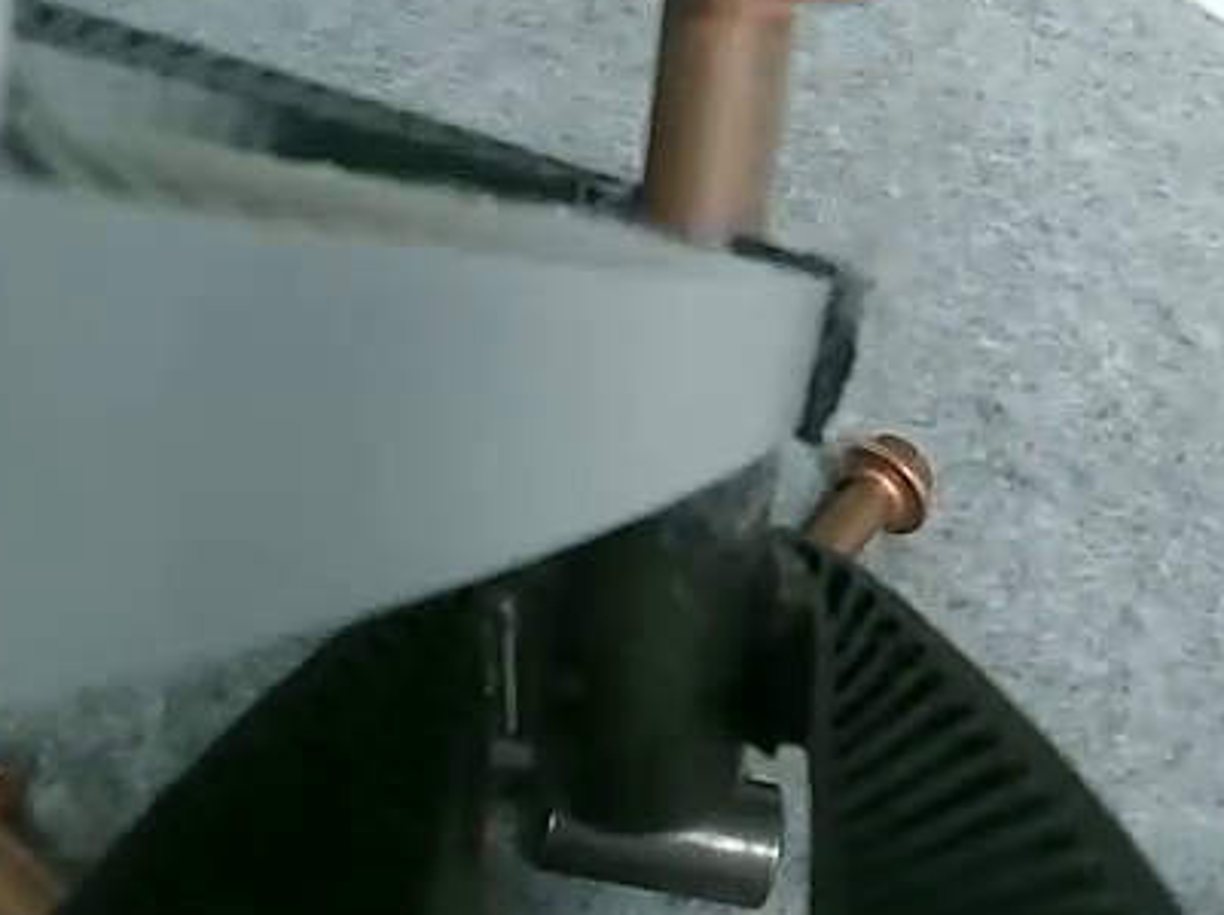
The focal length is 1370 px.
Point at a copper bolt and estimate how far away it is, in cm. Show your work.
Location: (880, 495)
Endpoints: (837, 479), (919, 520)
Size in pixels = √((919 − 837)² + (520 − 479)²) = 92 px
Real size ≈ 1.7 cm
Distance = focal length × real size ÷ size in pixels = 1370 × 1.7 ÷ 92 = 25.3 cm
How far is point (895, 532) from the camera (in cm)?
26.0
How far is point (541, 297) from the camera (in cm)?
7.6
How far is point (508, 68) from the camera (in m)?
0.34
